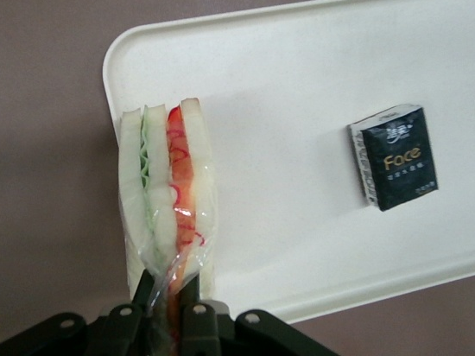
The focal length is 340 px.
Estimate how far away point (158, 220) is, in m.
0.158
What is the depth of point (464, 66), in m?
0.288
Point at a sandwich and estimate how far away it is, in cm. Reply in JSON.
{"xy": [167, 200], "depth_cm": 16.3}
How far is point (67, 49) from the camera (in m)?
0.239
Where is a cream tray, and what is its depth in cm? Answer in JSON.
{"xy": [300, 98], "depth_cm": 27.1}
